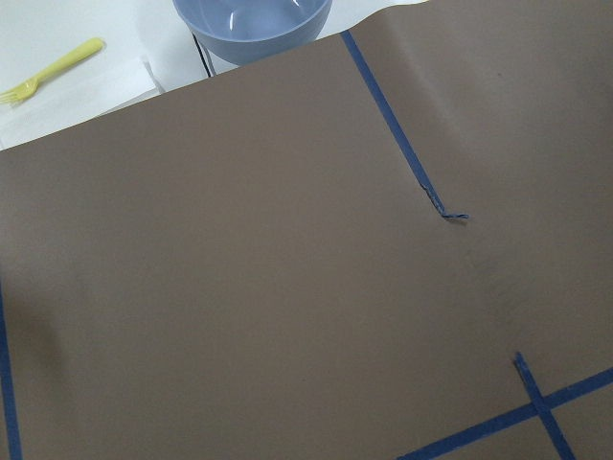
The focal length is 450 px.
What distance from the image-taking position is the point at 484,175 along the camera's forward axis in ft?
1.35

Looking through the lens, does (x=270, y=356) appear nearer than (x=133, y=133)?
Yes

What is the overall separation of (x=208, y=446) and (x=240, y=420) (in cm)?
3.1

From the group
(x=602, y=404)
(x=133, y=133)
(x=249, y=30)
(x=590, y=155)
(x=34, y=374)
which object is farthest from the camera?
(x=249, y=30)

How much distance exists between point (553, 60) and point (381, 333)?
326mm

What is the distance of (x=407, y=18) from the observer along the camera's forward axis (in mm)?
478

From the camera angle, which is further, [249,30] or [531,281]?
[249,30]

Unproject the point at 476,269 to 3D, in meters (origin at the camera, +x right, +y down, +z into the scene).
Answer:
(0.145, 0.032, 0.382)

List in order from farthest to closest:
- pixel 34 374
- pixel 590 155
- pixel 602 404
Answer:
pixel 590 155
pixel 34 374
pixel 602 404

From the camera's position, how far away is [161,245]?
0.41 meters

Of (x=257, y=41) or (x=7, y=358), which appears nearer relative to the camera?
(x=7, y=358)

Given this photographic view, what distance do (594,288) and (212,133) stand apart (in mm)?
373

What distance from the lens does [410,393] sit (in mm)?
353

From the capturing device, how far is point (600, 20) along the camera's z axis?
0.46 meters

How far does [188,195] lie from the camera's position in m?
0.43

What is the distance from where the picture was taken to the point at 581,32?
456mm

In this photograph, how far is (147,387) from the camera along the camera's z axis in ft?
1.21

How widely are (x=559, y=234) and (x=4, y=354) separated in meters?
0.49

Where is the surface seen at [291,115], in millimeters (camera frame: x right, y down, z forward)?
(-15, -118, 449)

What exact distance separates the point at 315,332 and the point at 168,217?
17.6 centimetres

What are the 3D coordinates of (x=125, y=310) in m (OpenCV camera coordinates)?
(-0.160, 0.069, 0.393)

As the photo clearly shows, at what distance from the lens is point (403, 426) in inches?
13.58

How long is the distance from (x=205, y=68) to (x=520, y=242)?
43.7 cm
